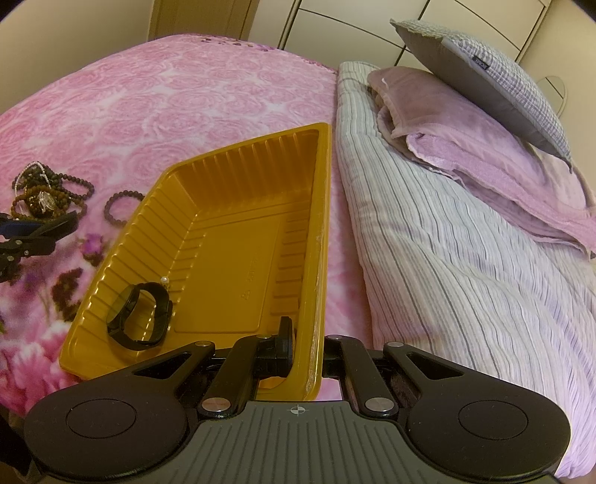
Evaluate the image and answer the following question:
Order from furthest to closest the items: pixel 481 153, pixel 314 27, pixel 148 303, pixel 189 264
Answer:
pixel 314 27 > pixel 481 153 > pixel 189 264 > pixel 148 303

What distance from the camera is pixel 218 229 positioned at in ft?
0.948

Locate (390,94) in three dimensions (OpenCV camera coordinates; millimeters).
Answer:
(198, -341, 487)

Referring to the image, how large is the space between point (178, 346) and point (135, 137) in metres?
0.380

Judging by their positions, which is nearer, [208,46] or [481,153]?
[481,153]

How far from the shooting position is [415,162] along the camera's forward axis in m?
0.377

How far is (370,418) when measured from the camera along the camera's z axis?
0.051 metres

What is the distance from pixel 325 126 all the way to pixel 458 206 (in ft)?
0.654

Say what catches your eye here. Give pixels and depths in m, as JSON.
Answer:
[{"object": "pink rose-patterned blanket", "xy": [168, 92], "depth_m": 0.519}, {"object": "grey pillow", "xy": [485, 74], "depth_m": 0.291}, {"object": "striped quilt", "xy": [447, 260], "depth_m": 0.252}, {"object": "folded lilac towel", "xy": [465, 142], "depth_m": 0.354}]

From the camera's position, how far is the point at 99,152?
338 mm

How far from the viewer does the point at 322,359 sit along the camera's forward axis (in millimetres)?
94

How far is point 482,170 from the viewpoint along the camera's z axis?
38.8 cm

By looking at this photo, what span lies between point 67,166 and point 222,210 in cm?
27.3

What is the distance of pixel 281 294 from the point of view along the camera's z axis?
0.209 meters

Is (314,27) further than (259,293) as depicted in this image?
Yes

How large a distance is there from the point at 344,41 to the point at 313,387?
228.8 centimetres

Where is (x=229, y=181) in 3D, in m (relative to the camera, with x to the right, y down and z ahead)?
(-0.076, -0.084, 0.299)

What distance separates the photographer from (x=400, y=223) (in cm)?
28.3
